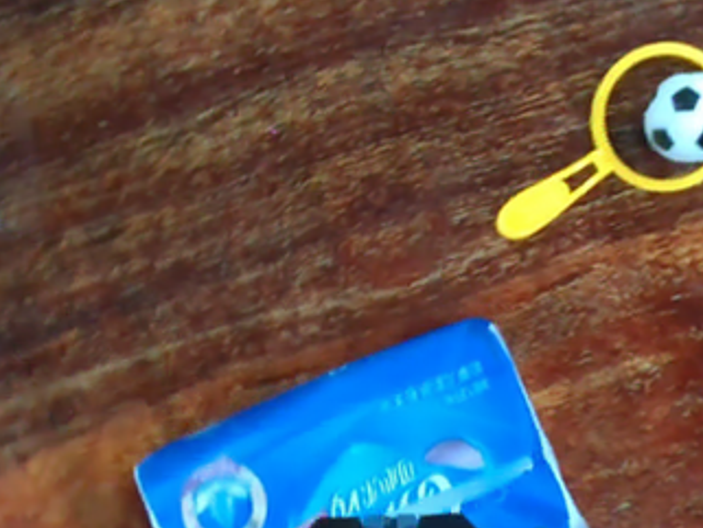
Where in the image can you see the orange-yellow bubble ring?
[607,154]

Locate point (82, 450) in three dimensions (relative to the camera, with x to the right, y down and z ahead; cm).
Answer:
(-10.7, 7.4, 40.0)

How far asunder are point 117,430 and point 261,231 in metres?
0.098

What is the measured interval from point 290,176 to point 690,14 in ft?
0.590

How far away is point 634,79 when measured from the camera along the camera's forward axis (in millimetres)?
408

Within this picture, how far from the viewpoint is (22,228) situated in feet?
1.319

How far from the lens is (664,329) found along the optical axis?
15.97 inches

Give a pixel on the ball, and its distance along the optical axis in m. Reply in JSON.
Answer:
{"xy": [697, 119], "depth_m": 0.374}

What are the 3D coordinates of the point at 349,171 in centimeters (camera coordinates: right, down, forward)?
(-0.1, -3.8, 40.5)

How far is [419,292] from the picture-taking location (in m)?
0.404

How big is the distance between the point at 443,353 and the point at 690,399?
116mm

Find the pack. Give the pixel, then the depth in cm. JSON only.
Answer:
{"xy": [344, 463], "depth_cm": 35.2}

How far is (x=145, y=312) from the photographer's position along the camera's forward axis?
1.319 ft

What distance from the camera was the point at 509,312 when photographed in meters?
0.404

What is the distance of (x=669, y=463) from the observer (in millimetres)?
404

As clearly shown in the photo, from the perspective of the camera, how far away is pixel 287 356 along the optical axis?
0.402 meters

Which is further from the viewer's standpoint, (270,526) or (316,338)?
(316,338)

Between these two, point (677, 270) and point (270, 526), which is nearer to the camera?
point (270, 526)

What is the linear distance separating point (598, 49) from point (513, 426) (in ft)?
0.534
